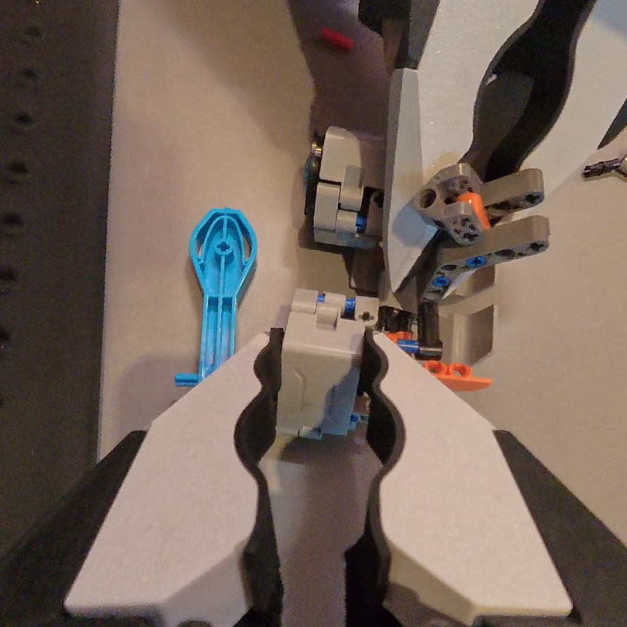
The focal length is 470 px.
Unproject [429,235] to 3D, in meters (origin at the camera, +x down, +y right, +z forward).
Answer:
(-0.022, 0.036, 0.152)

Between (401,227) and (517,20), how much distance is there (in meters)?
0.057

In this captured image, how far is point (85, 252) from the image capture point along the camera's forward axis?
0.179 metres

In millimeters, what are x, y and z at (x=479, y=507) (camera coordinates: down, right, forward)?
(32, 27, 73)

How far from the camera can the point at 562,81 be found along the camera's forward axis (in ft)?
0.463

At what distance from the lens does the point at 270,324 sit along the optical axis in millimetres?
186

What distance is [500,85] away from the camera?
0.570 ft

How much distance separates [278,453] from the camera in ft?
0.542

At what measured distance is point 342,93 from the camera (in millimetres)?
239

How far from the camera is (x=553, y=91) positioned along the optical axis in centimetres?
14.5

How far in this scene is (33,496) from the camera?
0.135 meters
